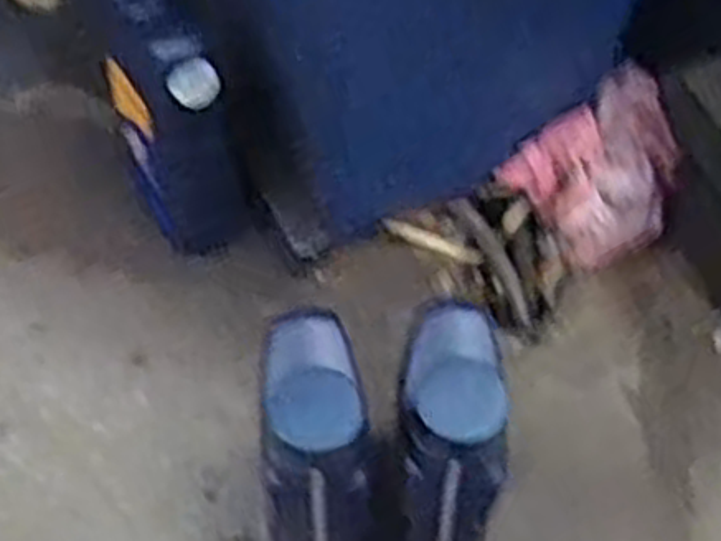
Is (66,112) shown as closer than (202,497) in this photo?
No

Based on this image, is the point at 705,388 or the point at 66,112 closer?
the point at 705,388

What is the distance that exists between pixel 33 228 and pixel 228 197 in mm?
163

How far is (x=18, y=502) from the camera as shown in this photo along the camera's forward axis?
30.53 inches

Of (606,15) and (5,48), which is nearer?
(606,15)

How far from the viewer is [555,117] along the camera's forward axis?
0.86 meters

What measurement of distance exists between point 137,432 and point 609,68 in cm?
42.3

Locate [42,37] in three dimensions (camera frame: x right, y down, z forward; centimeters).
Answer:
(-27.7, -20.3, 100.2)

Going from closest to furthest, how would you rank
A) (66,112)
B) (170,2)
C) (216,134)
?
(170,2) < (216,134) < (66,112)

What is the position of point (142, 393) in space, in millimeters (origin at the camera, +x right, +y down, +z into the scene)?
(-153, 87, 822)

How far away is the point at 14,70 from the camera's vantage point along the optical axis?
3.217ft

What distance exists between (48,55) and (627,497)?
59.4 centimetres

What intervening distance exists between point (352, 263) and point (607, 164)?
20.1 centimetres

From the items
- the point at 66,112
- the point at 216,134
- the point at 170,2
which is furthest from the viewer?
the point at 66,112

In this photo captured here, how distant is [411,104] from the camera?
88.6 centimetres

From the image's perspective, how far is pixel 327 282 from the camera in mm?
878

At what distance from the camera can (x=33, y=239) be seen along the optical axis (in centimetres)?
89.6

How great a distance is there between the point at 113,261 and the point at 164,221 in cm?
4.7

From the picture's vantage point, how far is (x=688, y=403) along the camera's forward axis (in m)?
0.84

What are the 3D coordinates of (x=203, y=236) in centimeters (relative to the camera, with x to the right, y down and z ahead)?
(-11.6, -2.5, 86.4)

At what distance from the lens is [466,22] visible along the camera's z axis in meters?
0.86

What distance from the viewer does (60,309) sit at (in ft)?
2.74

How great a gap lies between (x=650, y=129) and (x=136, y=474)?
17.15 inches
